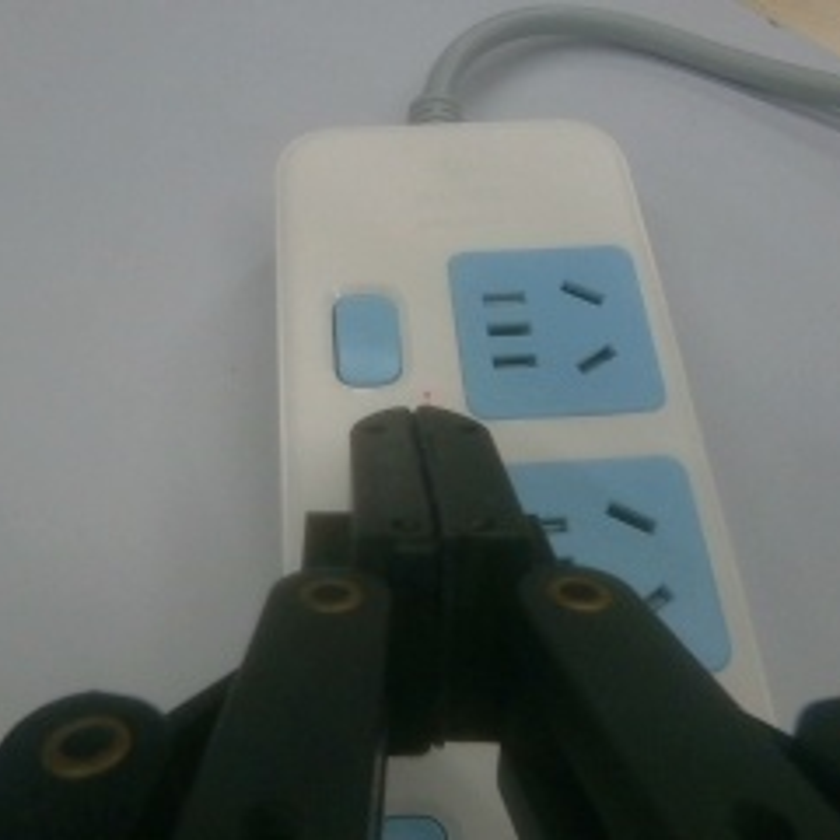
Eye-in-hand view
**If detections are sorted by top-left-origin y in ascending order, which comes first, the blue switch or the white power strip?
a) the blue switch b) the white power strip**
b

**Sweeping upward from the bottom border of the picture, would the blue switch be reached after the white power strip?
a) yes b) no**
b

